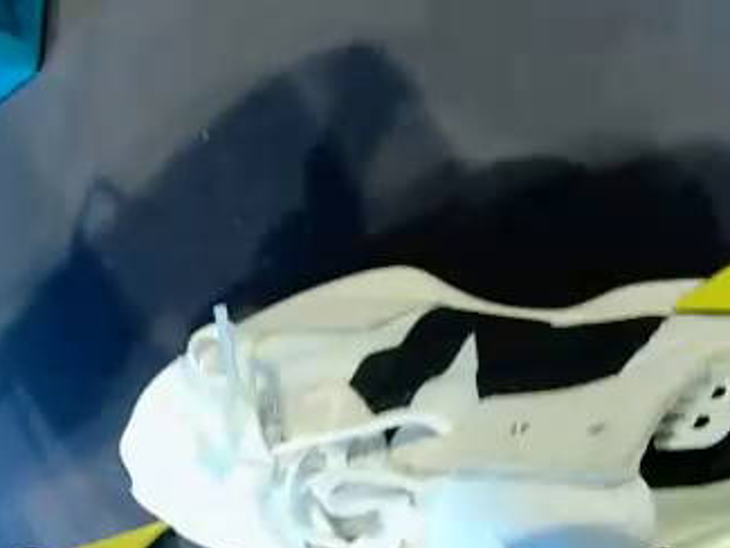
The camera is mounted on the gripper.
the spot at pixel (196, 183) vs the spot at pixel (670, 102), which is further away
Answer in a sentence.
Of the spot at pixel (196, 183) and the spot at pixel (670, 102), the more distant from the viewpoint is the spot at pixel (196, 183).

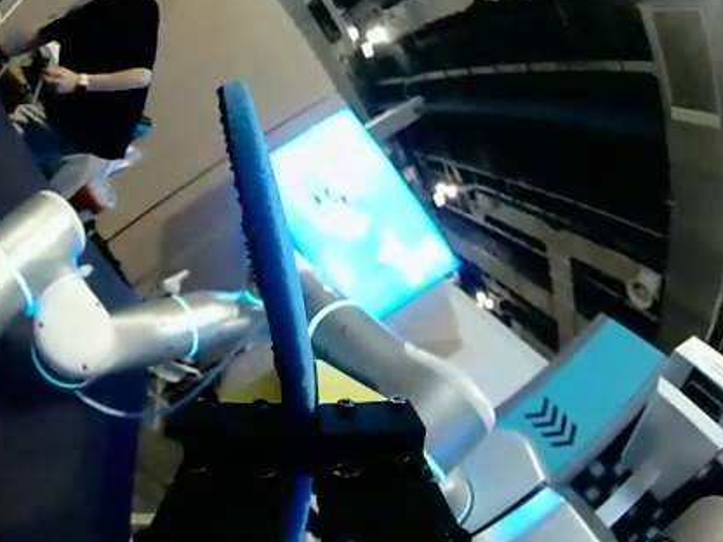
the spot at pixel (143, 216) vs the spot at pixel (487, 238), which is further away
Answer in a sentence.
Of the spot at pixel (143, 216) and the spot at pixel (487, 238), the more distant from the viewpoint is the spot at pixel (487, 238).

